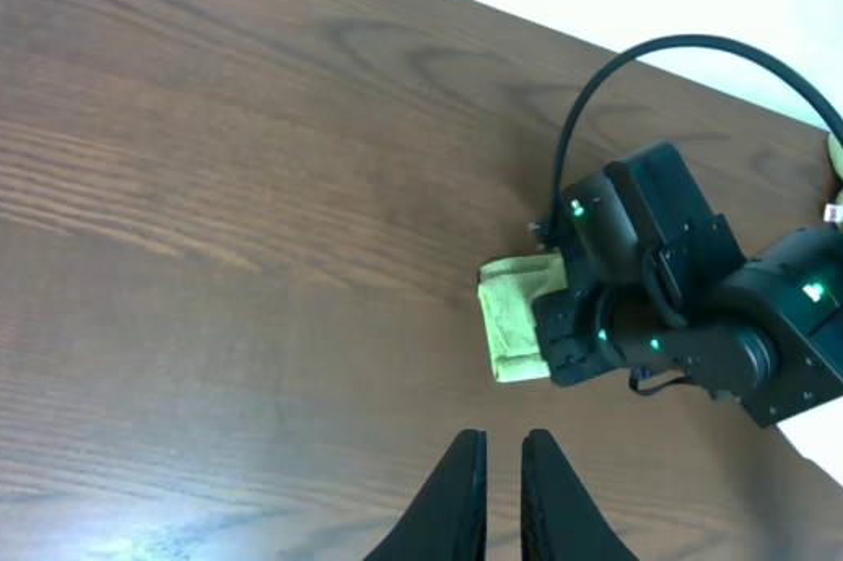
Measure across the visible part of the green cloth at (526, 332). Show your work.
Real span ≈ 11.8 cm
Endpoints: (519, 257), (531, 378)
Apparent span = sqrt((531 - 519)^2 + (378 - 257)^2) = 122 px
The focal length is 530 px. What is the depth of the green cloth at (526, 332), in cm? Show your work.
Depth = focal length * real span / apparent span = 530 * 11.8 / 122 = 51.3 cm
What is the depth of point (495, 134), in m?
0.559
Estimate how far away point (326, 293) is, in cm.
45.8
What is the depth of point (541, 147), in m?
0.575
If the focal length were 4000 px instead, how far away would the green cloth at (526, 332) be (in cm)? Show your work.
Depth = focal length * real span / apparent span = 4000 * 11.8 / 122 = 386.9 cm
